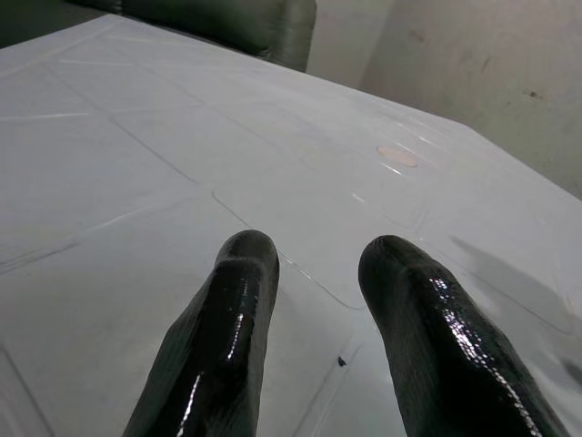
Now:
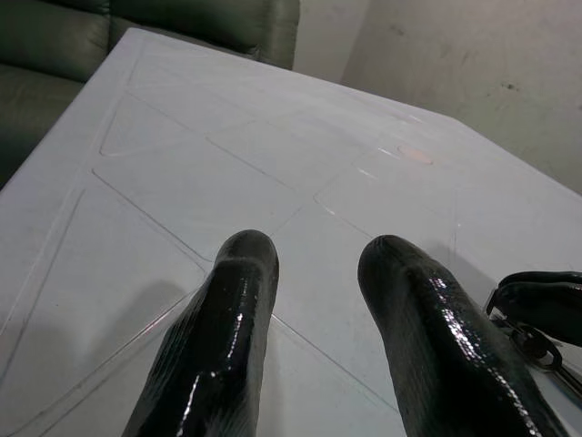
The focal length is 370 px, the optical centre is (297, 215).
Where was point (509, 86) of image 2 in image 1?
[532, 94]
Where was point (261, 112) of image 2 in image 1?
[217, 99]
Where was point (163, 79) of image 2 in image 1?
[112, 59]
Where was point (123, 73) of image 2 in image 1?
[63, 49]
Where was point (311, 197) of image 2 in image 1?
[218, 187]
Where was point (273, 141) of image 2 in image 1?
[209, 127]
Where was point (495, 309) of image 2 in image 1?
hidden
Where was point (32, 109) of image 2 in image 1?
hidden
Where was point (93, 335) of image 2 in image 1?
out of view
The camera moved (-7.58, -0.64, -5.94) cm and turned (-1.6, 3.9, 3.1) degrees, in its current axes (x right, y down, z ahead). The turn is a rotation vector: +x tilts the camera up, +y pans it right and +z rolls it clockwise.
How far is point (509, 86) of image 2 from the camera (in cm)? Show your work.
Same point in image 1: (532, 94)
Lens distortion: small
With the camera's turn undone = (532, 94) rotated by (1.6, -3.9, -3.1) degrees = (493, 76)
Parallax in x = 493 - 509 = -16 px
Pixels from centre = 493 - 297 = 196 px
Depth = (focal length * move right - pixels from centre * move ahead) / parallax = (370 * (-7.58) - 196 * (-5.94)) / (-16) = (-2804.6 - (-1164.24)) / (-16) = -1640.36 / (-16) = 102.5 cm
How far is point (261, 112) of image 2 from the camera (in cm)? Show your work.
Same point in image 1: (217, 99)
Lens distortion: small
With the camera's turn undone = (217, 99) rotated by (1.6, -3.9, -3.1) degrees = (183, 91)
Parallax in x = 183 - 261 = -78 px
Pixels from centre = 183 - 297 = -114 px
Depth = (focal length * move right - pixels from centre * move ahead) / parallax = (370 * (-7.58) - (-114) * (-5.94)) / (-78) = (-2804.6 - 677.16) / (-78) = -3481.76 / (-78) = 44.6 cm
